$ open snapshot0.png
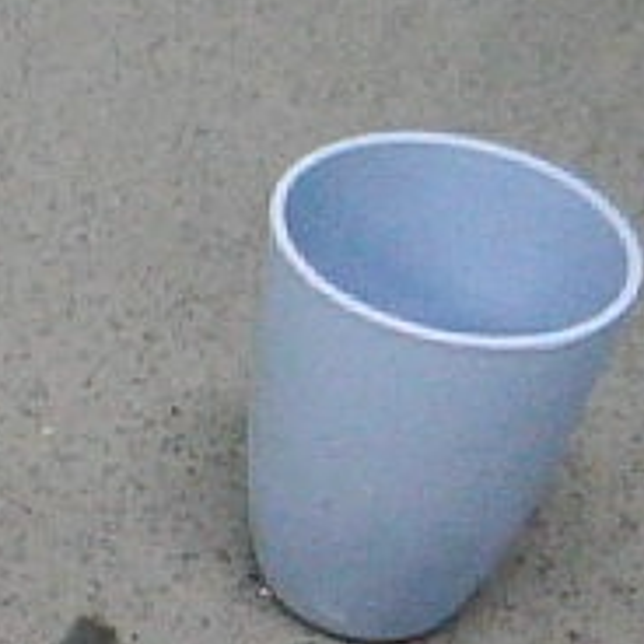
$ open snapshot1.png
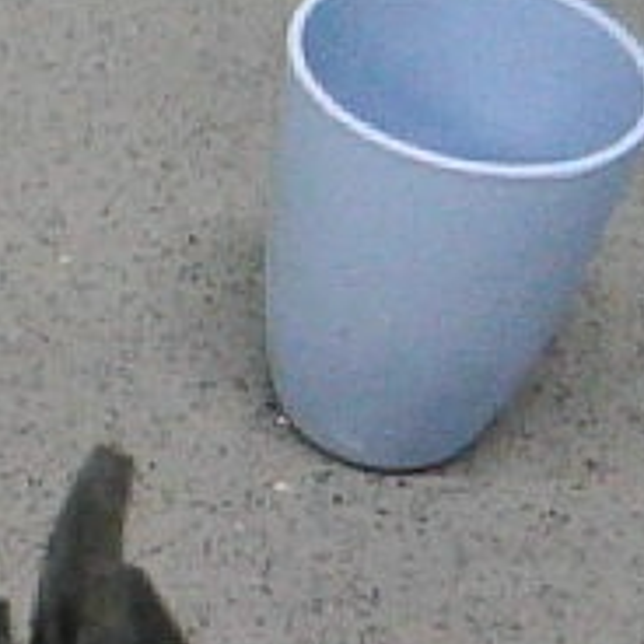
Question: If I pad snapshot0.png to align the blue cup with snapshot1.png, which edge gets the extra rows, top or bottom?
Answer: bottom

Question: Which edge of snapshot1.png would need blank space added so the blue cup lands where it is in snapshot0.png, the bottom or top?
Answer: top

